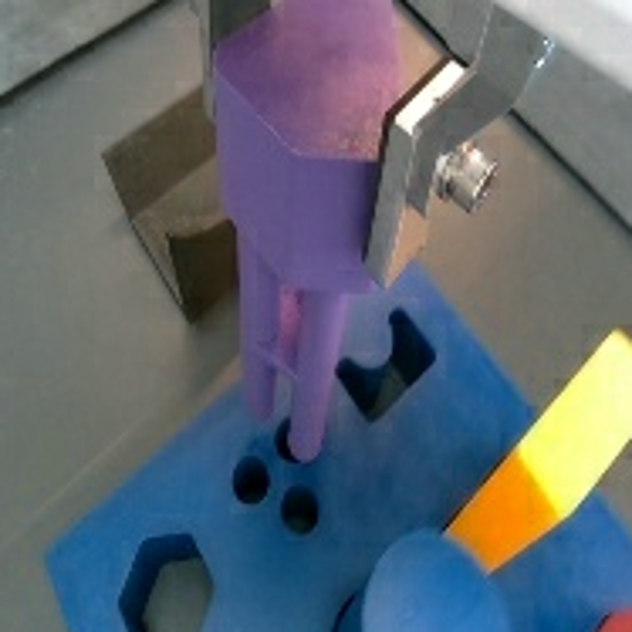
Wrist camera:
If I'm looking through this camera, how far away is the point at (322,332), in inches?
7.6 in

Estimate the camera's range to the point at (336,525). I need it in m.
0.260 m

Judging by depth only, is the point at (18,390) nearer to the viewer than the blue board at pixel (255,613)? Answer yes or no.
No

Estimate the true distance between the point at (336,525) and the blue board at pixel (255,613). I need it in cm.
4.8 cm

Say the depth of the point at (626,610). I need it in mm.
239 mm

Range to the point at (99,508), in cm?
25.4 cm

